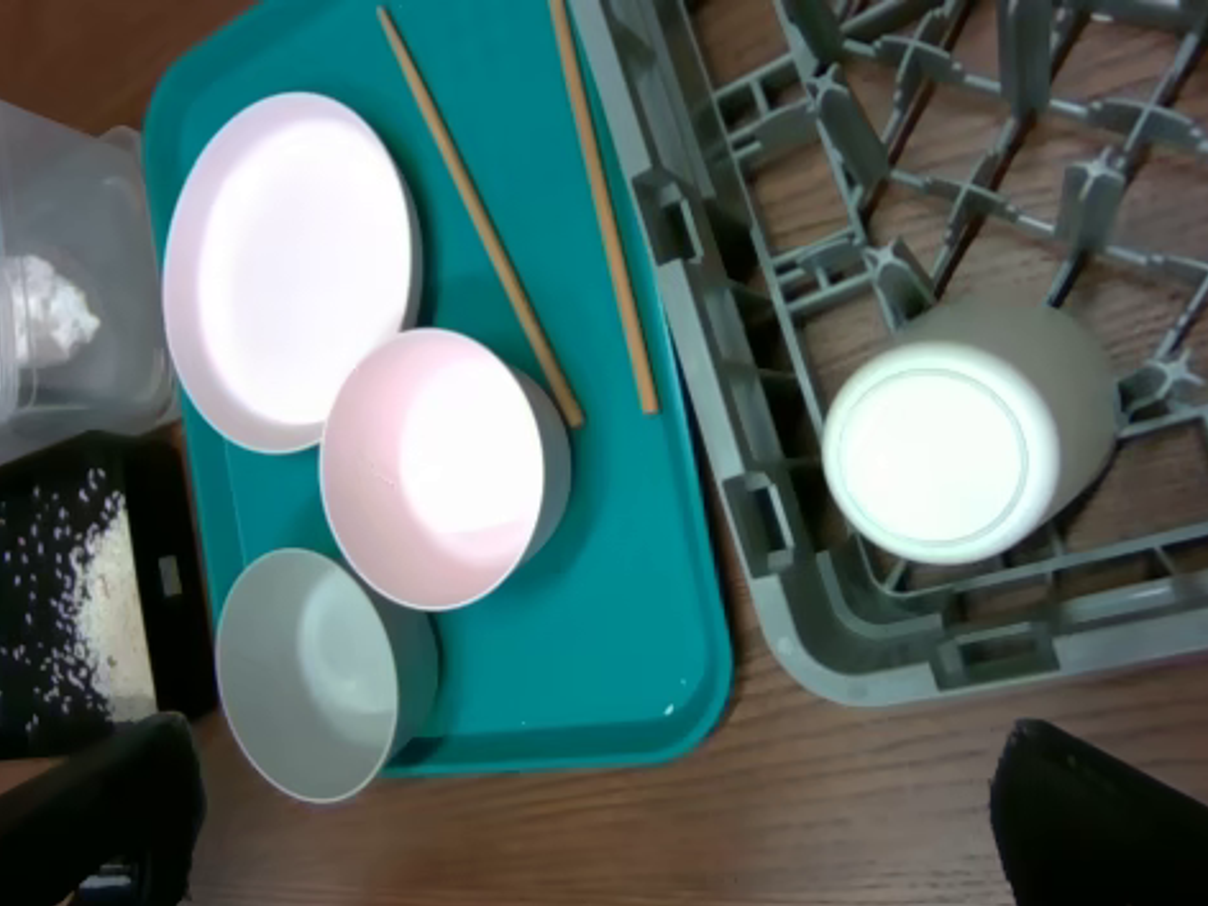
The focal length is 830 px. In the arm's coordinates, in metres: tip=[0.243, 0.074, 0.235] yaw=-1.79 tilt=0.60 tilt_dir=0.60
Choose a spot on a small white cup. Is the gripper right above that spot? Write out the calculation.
Small white cup: at (958, 438)
Spot straight below the gripper: (888, 534)
Error right in the picture ≈ 0.031 m
Error up in the picture ≈ 0.037 m
Picture right, in the arm's axes = (cos(yaw), sin(yaw)) = (cos(-1.79), sin(-1.79)) = (-0.217, -0.976)
Picture up, in the arm's axes = (-sin(yaw), cos(yaw)) = (0.976, -0.217)
Move = error right * picture right + error up * picture up = 0.031 * (-0.217, -0.976) + 0.037 * (0.976, -0.217) = (0.029, -0.038) m
Target = tip + move = (0.243, 0.074) + (0.029, -0.038) = (0.272, 0.036) m
Length of the move = sqrt(0.029^2 + (-0.038)^2) = 0.048 m
Lined up (within 0.02 m)? 0.048 >= 0.02, so no
